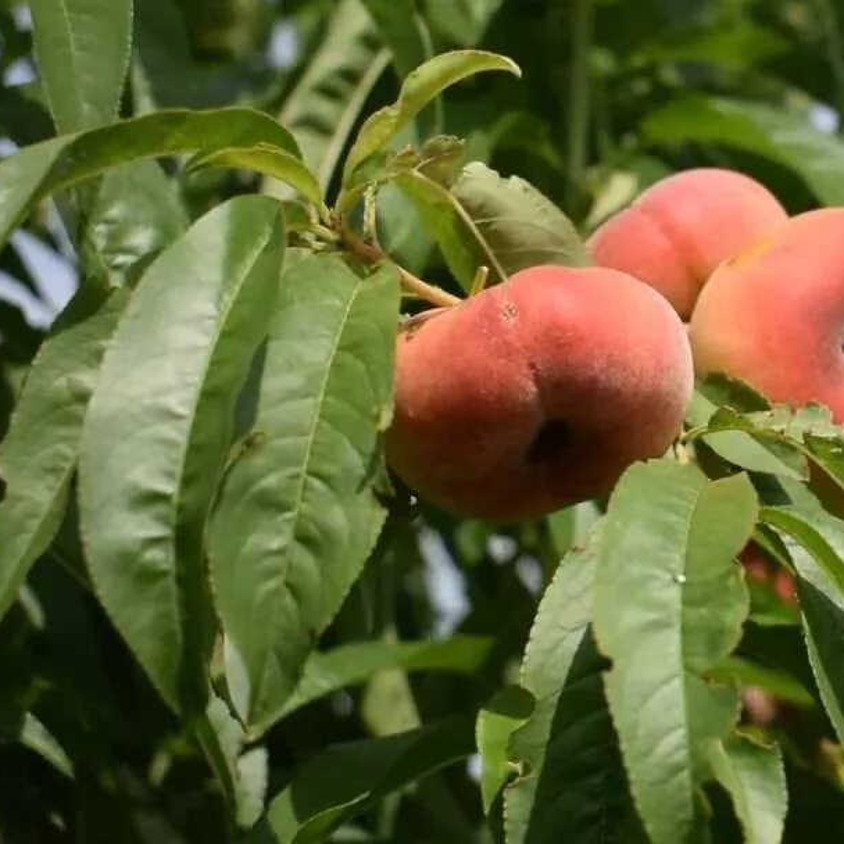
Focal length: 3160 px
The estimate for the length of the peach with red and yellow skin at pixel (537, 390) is seven centimetres.
